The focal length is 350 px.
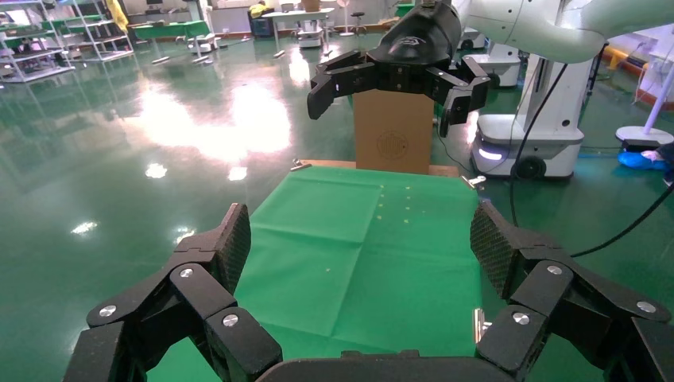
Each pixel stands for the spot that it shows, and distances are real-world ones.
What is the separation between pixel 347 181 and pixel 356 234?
0.272 metres

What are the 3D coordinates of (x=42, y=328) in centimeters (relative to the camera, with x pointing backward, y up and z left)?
(-166.2, -64.4, 143.0)

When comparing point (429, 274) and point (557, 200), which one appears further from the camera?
point (557, 200)

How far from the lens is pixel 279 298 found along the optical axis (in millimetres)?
722

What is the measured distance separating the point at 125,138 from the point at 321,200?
3.252 metres

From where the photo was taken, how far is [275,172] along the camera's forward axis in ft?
9.431

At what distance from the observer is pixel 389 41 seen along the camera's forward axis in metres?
0.349

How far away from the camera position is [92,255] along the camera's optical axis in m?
2.068

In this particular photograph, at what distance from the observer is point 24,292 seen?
1.833 m

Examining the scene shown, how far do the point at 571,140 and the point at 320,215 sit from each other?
2.009 metres

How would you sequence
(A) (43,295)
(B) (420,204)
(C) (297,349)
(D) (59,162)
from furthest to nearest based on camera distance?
(D) (59,162) → (A) (43,295) → (B) (420,204) → (C) (297,349)

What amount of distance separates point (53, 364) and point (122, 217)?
3.536 ft

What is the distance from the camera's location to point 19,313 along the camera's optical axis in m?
1.723

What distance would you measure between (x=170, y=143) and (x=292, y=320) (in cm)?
316.8

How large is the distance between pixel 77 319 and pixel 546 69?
294.1cm

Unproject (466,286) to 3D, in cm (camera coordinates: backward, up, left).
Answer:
(-73.7, -19.6, -27.5)

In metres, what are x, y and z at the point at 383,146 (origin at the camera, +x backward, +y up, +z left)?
(-1.960, 0.279, -0.259)

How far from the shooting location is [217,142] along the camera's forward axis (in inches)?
132.86

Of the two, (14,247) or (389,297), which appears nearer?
(389,297)

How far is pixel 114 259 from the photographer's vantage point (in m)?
2.059

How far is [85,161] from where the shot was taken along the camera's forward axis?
3.056 meters

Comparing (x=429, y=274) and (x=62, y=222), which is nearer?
(x=429, y=274)

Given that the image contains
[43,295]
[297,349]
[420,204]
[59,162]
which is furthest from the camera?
[59,162]
